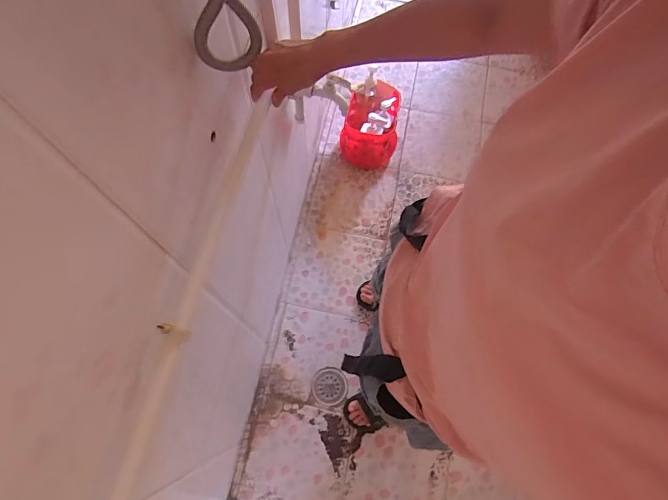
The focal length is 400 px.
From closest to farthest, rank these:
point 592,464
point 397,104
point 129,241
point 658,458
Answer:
point 658,458 → point 592,464 → point 129,241 → point 397,104

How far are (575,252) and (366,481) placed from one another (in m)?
1.183

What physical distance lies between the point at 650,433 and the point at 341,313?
1186 millimetres

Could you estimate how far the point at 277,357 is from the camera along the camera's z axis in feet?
4.185

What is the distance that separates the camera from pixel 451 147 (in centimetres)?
156.7

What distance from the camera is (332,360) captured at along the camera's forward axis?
1282 millimetres

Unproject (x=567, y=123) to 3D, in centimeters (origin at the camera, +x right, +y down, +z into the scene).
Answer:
(12.9, -7.0, 22.2)

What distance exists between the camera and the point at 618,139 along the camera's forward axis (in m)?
0.191

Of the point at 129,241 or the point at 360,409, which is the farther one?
the point at 360,409

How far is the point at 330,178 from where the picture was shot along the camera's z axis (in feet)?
4.890

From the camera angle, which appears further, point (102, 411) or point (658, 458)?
point (102, 411)

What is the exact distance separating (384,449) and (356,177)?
2.992 ft

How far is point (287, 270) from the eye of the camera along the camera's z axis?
1376mm

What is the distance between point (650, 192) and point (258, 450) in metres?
1.239

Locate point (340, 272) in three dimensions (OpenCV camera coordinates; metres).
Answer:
(0.021, 0.079, 1.371)

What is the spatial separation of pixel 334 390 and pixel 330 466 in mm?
212

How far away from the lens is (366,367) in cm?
51.4

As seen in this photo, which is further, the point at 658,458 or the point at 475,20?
the point at 475,20

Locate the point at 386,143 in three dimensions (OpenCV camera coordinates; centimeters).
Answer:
(17.6, -35.9, 135.5)

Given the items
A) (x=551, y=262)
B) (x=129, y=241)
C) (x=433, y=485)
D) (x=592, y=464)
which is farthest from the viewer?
(x=433, y=485)

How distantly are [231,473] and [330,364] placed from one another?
0.420 meters

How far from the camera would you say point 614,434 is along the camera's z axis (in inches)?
6.78

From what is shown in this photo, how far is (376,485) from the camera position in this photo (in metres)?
1.163
